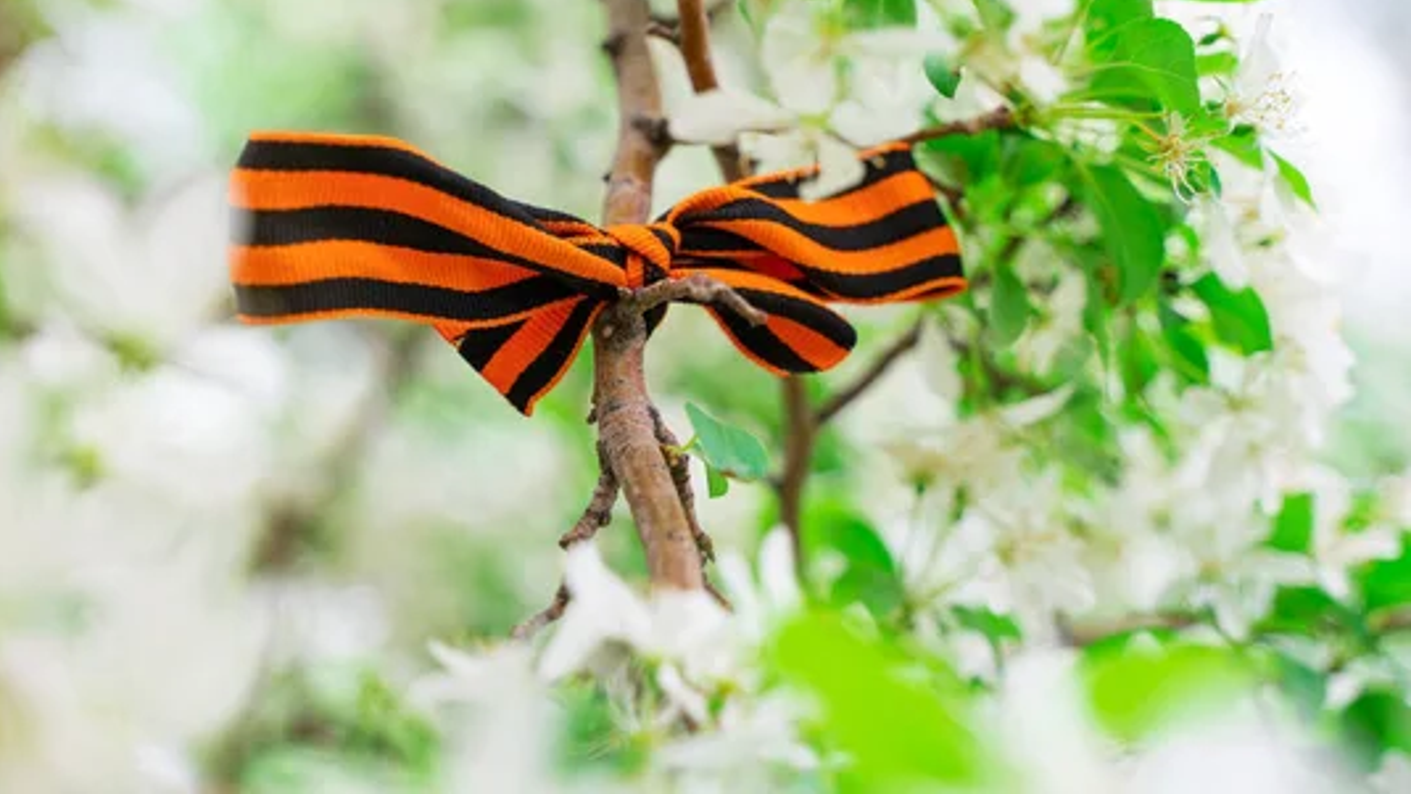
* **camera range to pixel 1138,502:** 382 mm
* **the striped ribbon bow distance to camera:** 269 mm
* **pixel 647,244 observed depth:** 277 mm
